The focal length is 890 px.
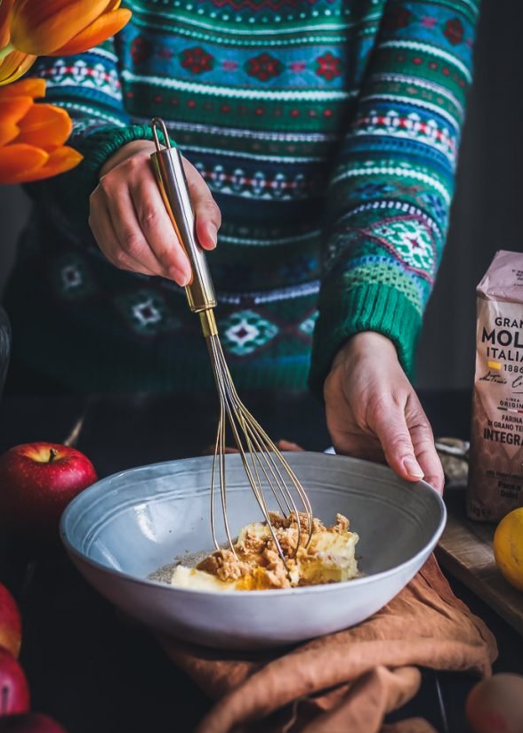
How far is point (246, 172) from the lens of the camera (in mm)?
1123

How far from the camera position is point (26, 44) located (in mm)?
546

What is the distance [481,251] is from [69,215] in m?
1.00

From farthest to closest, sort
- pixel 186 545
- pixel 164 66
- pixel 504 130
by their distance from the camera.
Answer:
pixel 504 130, pixel 164 66, pixel 186 545

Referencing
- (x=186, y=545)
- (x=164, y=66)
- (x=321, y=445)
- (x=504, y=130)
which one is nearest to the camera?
(x=186, y=545)

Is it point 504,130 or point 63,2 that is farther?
point 504,130

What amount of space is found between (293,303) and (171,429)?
0.29m

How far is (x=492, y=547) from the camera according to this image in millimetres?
742

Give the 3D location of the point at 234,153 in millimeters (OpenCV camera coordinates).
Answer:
(-34, -269, 1115)

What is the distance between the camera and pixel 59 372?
1233 mm

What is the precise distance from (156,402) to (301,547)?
45cm

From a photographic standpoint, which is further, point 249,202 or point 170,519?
point 249,202

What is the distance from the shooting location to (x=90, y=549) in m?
0.65

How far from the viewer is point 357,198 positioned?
97 cm

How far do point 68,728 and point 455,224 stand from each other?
1.44 meters

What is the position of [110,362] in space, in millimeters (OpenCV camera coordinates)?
(-206, -6, 1213)

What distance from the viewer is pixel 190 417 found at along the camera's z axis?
1.02 metres

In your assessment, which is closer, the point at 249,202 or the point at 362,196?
the point at 362,196

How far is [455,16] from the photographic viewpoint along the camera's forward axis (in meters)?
1.06

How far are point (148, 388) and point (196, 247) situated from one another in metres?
0.56

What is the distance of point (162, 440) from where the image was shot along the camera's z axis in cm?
96

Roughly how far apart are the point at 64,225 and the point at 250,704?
0.79 meters

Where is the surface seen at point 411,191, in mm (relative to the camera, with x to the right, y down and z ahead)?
(162, -188, 955)
